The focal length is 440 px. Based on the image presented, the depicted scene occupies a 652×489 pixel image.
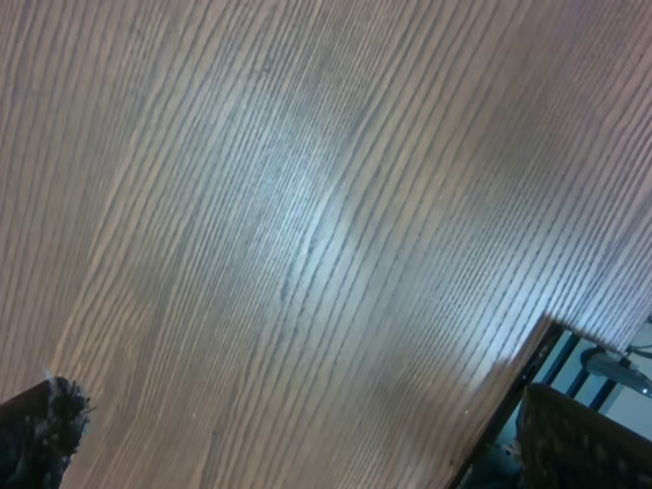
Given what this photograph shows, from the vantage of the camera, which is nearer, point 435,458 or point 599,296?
point 599,296

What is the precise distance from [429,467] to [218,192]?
29.4cm

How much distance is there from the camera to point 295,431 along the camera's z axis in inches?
15.24

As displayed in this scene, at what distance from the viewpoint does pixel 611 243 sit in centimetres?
33.7

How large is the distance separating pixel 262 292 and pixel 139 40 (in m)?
0.23

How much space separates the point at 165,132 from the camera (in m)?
0.35

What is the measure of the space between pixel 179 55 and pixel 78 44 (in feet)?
0.28

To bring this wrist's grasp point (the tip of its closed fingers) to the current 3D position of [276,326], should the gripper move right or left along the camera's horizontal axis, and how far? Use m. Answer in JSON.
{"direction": "left", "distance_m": 0.037}

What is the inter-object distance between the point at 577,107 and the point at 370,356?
0.24 m

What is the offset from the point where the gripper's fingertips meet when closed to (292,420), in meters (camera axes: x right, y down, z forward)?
(-0.025, 0.120, 0.291)

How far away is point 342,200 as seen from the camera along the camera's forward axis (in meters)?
0.35

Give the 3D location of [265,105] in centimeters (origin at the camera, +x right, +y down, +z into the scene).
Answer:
(-4.7, -10.8, 34.0)

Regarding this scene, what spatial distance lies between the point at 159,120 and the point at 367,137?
0.17 metres

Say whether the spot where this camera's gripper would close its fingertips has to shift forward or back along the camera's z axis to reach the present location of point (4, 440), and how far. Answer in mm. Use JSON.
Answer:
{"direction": "back", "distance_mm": 28}

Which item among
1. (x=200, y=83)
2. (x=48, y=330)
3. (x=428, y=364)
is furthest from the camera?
(x=48, y=330)

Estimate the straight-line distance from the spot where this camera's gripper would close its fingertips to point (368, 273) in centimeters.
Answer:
26.5

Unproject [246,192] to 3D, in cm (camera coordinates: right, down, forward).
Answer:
(-6.4, -4.2, 35.4)

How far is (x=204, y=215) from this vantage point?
36.0 cm

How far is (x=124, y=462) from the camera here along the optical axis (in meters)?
0.41

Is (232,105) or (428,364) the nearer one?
(232,105)

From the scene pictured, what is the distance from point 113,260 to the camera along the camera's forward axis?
0.37m

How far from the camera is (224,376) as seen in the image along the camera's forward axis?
1.259ft

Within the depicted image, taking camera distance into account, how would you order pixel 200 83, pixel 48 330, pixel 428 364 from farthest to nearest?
pixel 48 330 > pixel 428 364 > pixel 200 83

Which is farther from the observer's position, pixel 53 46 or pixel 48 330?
pixel 48 330

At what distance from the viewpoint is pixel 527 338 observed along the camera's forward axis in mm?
355

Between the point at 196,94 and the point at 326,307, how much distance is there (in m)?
0.20

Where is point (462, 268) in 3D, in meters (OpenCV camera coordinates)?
(0.107, 0.019, 0.350)
